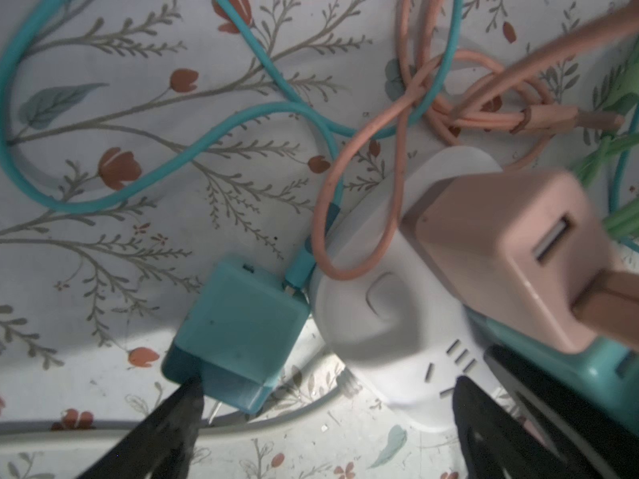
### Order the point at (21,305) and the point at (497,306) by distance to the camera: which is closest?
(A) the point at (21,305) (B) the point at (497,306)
B

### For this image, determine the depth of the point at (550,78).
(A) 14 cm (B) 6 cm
A

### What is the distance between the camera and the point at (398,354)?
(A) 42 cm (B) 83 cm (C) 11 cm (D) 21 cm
C

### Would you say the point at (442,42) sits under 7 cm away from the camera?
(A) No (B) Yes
A

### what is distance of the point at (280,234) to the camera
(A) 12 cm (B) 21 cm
A

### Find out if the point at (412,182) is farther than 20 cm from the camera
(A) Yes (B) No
B

